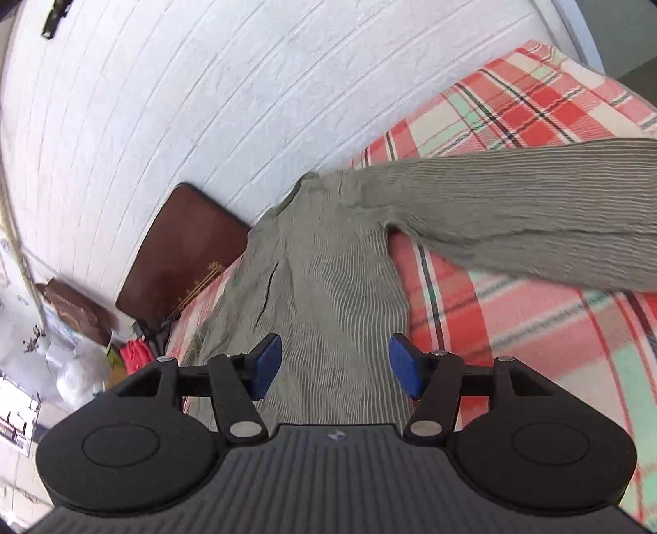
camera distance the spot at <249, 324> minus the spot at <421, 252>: 0.188 metres
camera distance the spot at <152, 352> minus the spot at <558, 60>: 0.612 metres
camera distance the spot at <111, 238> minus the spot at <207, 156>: 0.184 metres
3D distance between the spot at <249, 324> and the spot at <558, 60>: 0.606 metres
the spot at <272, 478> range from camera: 0.042 metres
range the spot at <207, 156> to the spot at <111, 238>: 0.472 metres
